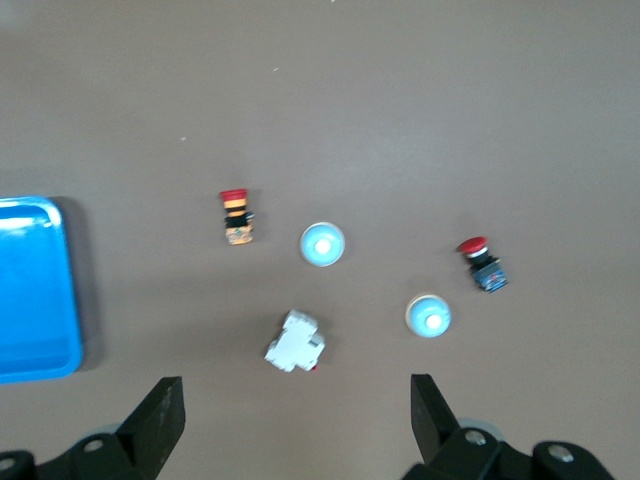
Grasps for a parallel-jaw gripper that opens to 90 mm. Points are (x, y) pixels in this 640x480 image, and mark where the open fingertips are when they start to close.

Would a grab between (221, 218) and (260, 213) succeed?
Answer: Yes

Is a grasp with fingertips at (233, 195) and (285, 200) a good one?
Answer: No

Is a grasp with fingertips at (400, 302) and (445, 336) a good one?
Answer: Yes

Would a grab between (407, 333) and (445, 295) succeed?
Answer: Yes

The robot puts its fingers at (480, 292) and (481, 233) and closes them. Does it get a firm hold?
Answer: Yes

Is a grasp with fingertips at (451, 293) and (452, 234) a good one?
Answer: No

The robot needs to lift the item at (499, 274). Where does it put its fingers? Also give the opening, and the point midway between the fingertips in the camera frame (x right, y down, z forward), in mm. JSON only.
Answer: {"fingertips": [[463, 273], [498, 253]], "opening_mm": 60, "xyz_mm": [239, 33, 579]}

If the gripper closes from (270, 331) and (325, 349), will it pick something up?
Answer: Yes

